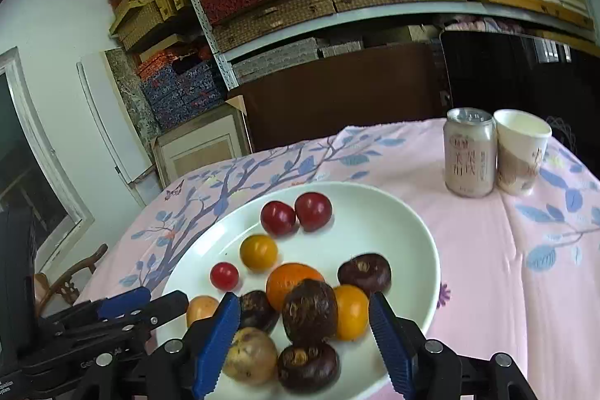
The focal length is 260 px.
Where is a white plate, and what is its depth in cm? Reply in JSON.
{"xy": [369, 221], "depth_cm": 25.4}
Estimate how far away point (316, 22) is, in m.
0.750
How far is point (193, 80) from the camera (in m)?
1.079
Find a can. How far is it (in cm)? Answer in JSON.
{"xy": [470, 129], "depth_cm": 20.3}
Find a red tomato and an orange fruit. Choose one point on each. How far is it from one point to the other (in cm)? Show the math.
Red tomato: pixel (277, 215), depth ≈ 27.3 cm
Orange fruit: pixel (282, 281), depth ≈ 18.5 cm
Offset across the image ≈ 5.5 cm
Depth offset = 27.3 − 18.5 = 8.8 cm
Distance = √(offset across the image² + depth offset²) = √(5.5² + 8.8²) = 10.4 cm
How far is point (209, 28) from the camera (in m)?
0.810
